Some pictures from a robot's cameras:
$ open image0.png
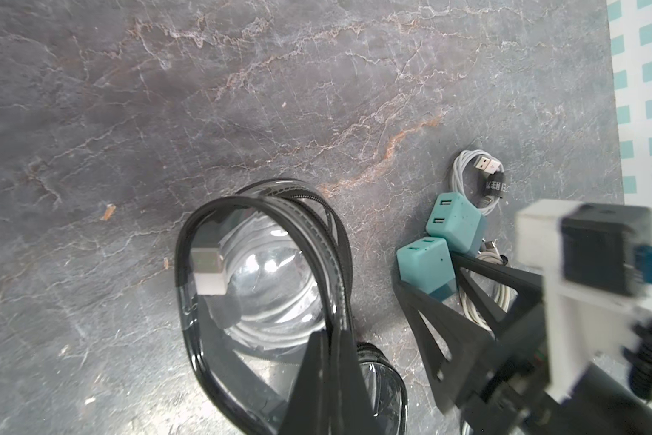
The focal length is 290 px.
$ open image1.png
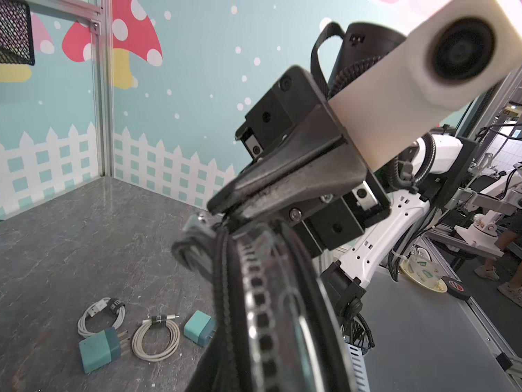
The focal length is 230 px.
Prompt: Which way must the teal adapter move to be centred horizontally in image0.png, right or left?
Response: Left

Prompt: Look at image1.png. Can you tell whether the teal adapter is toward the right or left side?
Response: Left

